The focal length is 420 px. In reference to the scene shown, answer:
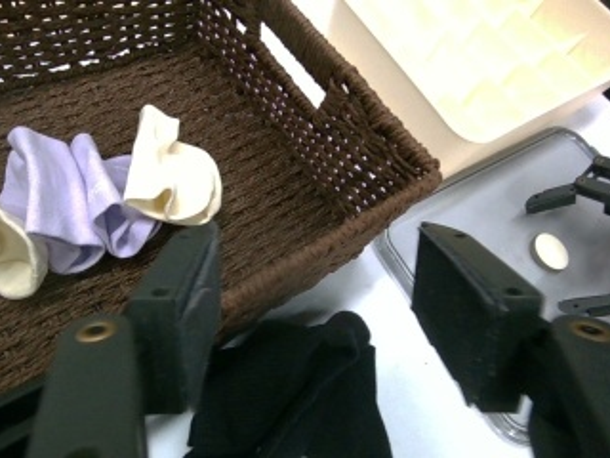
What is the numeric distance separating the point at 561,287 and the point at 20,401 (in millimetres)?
416

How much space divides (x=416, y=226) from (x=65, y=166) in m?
0.275

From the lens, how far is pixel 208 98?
35.8 cm

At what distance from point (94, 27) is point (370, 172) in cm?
24.6

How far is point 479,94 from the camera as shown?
44.2 centimetres

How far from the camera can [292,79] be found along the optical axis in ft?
1.000

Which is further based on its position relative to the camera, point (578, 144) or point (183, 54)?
point (578, 144)

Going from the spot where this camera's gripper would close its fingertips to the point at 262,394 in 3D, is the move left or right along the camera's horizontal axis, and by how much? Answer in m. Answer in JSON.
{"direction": "left", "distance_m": 0.029}

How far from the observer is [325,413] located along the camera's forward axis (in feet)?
0.879

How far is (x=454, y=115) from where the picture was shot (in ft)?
1.376

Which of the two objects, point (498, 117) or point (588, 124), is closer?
point (498, 117)

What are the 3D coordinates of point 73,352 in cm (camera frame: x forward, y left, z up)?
(6.2, 3.6, -1.9)

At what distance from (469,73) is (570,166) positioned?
0.144 m

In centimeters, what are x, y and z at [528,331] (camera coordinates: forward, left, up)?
(7.4, -3.9, -1.8)

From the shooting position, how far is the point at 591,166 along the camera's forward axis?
37.5cm

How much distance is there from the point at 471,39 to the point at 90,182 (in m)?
0.437

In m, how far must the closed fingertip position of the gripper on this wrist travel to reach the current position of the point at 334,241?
0.088

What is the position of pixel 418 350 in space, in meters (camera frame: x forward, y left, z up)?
(0.316, -0.085, -0.091)

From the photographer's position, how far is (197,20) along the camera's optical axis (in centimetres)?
36.2

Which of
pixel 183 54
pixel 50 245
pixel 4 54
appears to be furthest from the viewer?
pixel 183 54

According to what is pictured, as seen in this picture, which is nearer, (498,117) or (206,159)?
(206,159)

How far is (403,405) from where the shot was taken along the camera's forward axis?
0.295 meters

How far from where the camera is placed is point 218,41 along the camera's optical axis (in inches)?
13.83

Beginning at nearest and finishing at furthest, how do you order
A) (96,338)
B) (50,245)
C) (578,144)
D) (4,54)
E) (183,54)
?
(96,338) → (50,245) → (4,54) → (183,54) → (578,144)

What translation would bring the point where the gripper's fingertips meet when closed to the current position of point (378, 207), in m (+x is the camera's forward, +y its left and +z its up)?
(0.101, -0.035, 0.019)

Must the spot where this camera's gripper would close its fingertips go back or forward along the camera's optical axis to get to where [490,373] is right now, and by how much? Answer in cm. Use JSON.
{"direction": "back", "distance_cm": 3.7}

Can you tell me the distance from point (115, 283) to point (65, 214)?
0.057m
